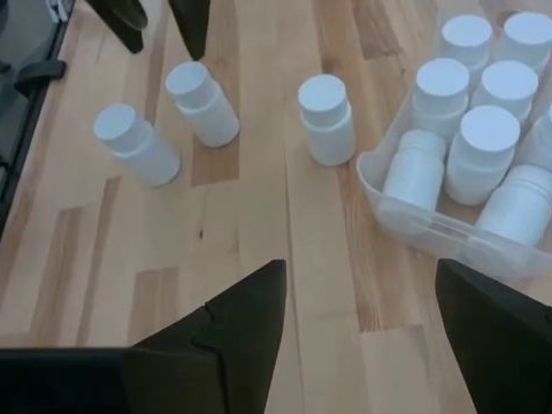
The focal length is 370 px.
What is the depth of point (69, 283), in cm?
31.2
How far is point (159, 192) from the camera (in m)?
0.340
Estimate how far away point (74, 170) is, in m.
0.368
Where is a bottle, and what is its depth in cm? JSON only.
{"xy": [193, 87], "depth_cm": 29.4}
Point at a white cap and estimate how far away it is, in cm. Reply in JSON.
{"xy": [321, 93], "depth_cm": 27.2}
